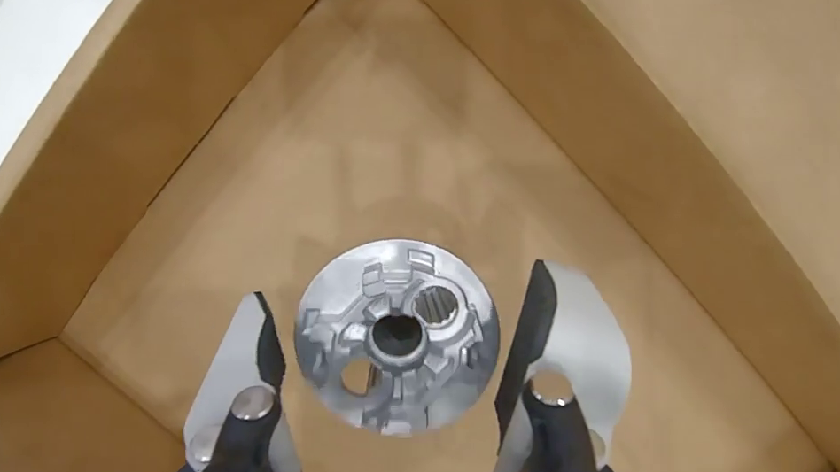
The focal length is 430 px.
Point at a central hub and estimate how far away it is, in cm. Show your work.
Location: (395, 344)
Endpoints: (369, 333), (423, 344)
Size in pixels = √((423 − 369)² + (344 − 333)²) = 55 px
Real size ≈ 1.4 cm
Distance = focal length × real size ÷ size in pixels = 430 × 1.4 ÷ 55 = 10.9 cm
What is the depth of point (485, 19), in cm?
12.7
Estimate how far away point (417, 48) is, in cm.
15.7
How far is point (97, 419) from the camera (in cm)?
17.1
